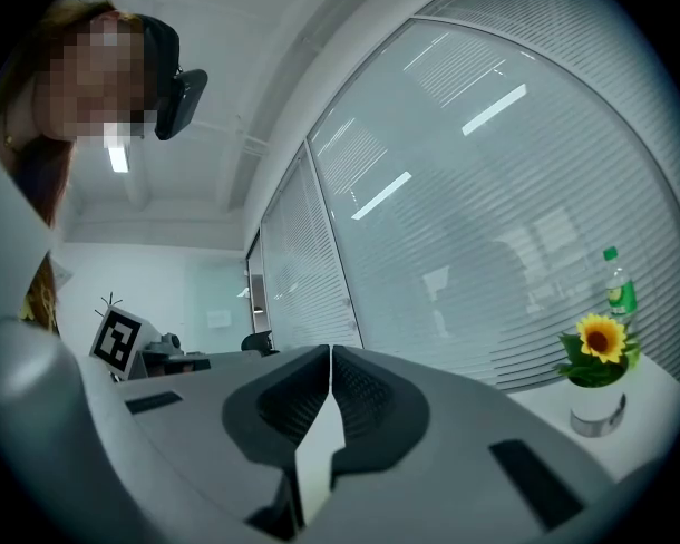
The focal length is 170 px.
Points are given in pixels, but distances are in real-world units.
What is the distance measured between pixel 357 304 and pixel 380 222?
1.083 feet

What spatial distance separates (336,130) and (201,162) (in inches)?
94.07

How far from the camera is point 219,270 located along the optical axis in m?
2.089

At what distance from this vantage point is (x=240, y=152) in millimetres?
1724

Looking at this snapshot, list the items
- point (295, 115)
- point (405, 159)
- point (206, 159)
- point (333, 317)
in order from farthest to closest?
point (206, 159), point (295, 115), point (333, 317), point (405, 159)

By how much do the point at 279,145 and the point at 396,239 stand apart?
1716mm

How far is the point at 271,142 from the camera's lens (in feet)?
5.545

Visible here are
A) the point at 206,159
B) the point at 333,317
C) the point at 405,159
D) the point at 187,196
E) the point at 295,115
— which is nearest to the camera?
the point at 405,159

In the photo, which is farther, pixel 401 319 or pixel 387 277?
pixel 387 277

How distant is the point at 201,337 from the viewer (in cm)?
163.5

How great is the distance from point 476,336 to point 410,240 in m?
0.330

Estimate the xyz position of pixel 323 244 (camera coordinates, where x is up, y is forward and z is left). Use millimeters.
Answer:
(140, 849, 82)

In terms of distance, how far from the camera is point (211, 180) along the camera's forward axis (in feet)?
6.837

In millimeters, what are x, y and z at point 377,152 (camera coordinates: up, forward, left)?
(479, 580, -152)

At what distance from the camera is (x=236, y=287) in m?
2.181

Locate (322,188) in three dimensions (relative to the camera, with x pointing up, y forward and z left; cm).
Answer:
(45.4, 85.8, 9.3)

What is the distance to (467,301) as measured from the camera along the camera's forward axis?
37.6 centimetres

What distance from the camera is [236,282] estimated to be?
2204mm

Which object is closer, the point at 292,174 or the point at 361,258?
the point at 361,258

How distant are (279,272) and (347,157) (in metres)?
0.966

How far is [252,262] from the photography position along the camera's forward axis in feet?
7.616

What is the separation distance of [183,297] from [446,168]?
2664 mm

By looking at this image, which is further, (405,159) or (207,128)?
(207,128)
